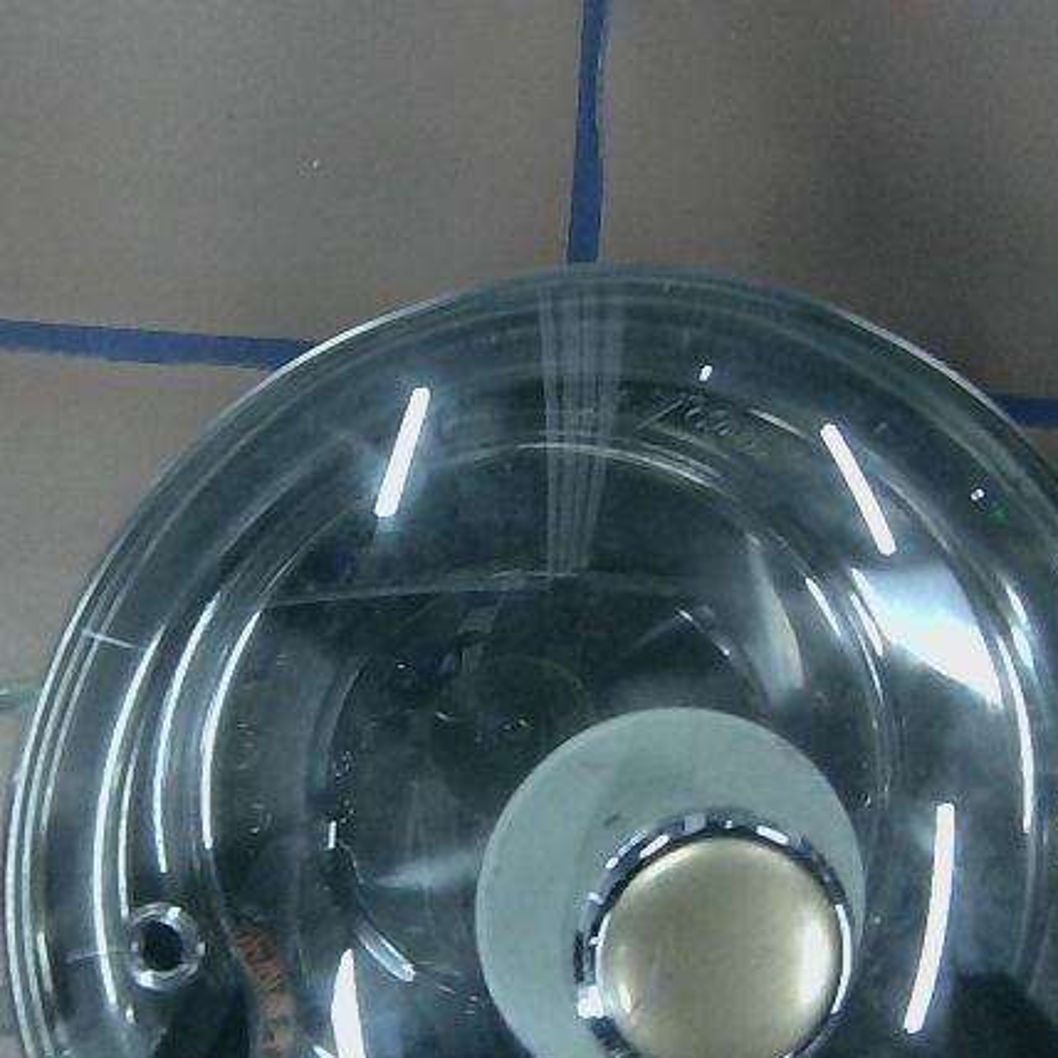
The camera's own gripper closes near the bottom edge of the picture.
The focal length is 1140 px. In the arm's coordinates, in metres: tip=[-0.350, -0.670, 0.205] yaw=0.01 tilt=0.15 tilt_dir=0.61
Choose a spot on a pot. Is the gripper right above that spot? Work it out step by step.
Pot: at (606, 814)
Going straight down, the gripper lands at: (581, 991)
Offset right in the image ≈ 0.007 m
Offset up in the image ≈ 0.022 m
Image right, in the arm's axes = (cos(yaw), sin(yaw)) = (cos(0.01), sin(0.01)) = (1.000, 0.010)
Image up, in the arm's axes = (-sin(yaw), cos(yaw)) = (-0.010, 1.000)
Move = offset right · image right + offset up · image up = 0.007 · (1.000, 0.010) + 0.022 · (-0.010, 1.000) = (0.007, 0.022) m
Goal = tip + move = (-0.350, -0.670) + (0.007, 0.022) = (-0.343, -0.648) m
Length of the move = √(0.007² + 0.022²) = 0.023 m
Lined up (within 0.02 m)? 0.023 ≥ 0.02, so no
